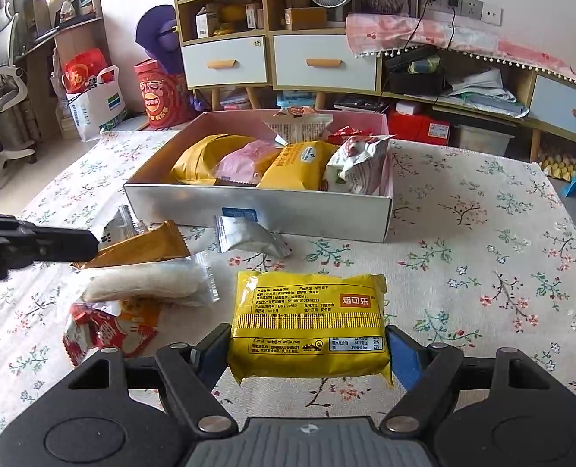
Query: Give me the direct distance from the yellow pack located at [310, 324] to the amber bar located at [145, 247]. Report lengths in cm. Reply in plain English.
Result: As the crow flies, the yellow pack located at [310, 324] to the amber bar located at [145, 247] is 18.0cm.
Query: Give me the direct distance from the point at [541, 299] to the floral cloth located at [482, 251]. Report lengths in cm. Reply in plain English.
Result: As the crow flies, the point at [541, 299] to the floral cloth located at [482, 251] is 7.1cm.
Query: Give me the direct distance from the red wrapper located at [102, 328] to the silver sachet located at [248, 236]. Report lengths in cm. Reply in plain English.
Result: As the crow flies, the red wrapper located at [102, 328] to the silver sachet located at [248, 236] is 12.9cm.
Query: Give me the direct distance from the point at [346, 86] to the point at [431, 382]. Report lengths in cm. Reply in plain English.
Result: As the crow flies, the point at [346, 86] to the point at [431, 382] is 113.1cm.
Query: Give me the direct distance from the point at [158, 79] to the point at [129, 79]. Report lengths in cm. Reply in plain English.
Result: As the crow flies, the point at [158, 79] to the point at [129, 79] is 45.4cm.
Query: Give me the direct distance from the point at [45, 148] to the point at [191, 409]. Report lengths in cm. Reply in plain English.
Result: As the crow flies, the point at [45, 148] to the point at [191, 409] is 236.0cm.
